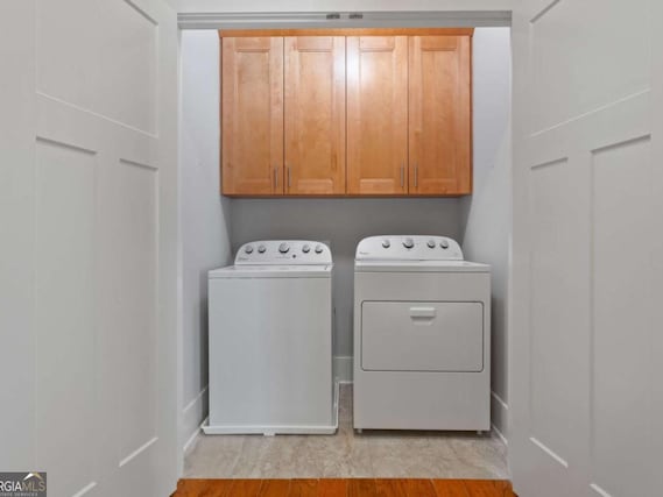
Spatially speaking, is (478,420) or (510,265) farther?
(478,420)

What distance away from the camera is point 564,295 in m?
1.23

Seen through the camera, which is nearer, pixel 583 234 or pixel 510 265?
pixel 583 234

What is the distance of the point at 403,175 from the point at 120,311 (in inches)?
69.3

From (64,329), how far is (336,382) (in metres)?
2.00

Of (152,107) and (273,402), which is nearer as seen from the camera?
(152,107)

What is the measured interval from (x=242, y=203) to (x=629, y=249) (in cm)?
234

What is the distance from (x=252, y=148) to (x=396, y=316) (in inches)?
51.4

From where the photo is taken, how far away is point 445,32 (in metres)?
2.47

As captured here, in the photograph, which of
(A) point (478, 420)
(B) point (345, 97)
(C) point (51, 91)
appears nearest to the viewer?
(C) point (51, 91)

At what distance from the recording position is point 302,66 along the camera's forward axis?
2528mm

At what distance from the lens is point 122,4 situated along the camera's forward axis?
125 cm

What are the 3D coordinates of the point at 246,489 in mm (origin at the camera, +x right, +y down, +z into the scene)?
(-319, 908, 1629)

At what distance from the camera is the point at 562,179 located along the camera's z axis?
1241 mm

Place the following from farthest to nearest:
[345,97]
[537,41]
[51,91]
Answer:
[345,97] > [537,41] > [51,91]

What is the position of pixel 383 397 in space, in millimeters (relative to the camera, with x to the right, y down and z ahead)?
(254, 721, 2071)

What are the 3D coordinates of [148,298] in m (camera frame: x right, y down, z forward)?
(-0.58, 0.16, 1.39)

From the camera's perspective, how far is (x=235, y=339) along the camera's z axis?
7.02ft

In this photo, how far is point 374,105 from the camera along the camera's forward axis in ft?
8.28

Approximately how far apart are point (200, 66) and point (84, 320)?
1612mm

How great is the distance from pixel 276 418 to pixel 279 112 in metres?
1.69

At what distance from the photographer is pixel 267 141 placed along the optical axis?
2.55m

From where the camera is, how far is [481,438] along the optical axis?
205 centimetres
